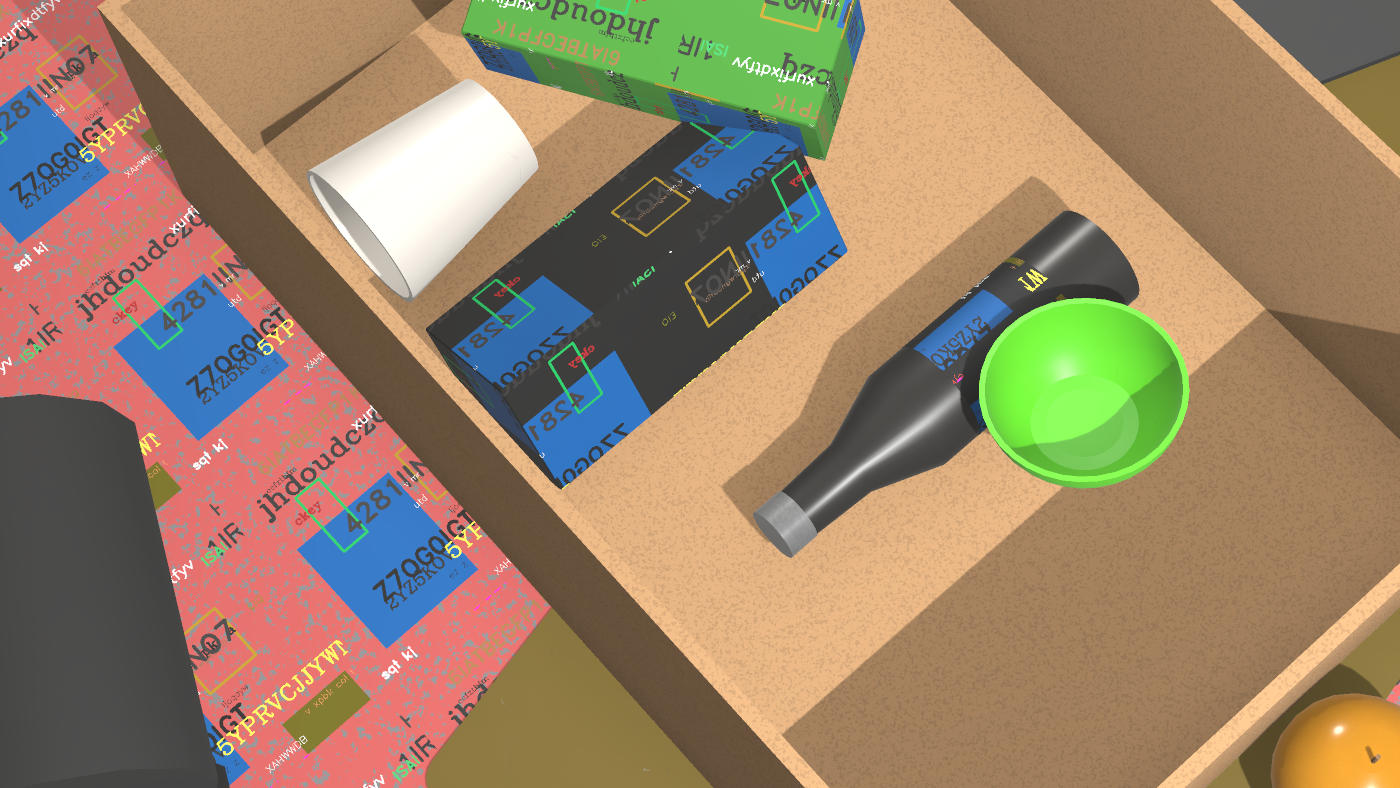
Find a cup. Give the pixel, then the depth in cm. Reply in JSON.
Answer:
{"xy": [424, 184], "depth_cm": 139.1}

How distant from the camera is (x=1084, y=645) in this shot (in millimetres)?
1390

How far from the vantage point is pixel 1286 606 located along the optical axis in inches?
54.99

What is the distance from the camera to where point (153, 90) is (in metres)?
1.306

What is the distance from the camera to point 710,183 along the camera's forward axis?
1375 mm

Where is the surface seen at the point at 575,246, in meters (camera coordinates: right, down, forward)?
(-0.063, -0.075, 1.381)

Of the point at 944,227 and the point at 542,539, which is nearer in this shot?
the point at 542,539

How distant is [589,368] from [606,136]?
185mm

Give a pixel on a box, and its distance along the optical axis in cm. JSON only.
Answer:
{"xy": [639, 291], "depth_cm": 135.0}

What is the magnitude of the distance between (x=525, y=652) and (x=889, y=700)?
0.188m

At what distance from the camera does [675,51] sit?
4.457ft

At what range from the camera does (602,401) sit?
136.7 centimetres

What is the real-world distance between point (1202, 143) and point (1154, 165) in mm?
66

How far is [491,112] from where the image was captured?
4.625 feet

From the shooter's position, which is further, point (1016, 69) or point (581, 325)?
point (1016, 69)

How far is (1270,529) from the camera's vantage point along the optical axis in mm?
1410

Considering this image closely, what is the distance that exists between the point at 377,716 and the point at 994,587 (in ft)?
1.061

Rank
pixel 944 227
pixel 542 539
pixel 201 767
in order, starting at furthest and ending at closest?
pixel 944 227 → pixel 542 539 → pixel 201 767

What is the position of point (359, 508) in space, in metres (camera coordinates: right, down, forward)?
(-0.178, 0.060, 1.421)
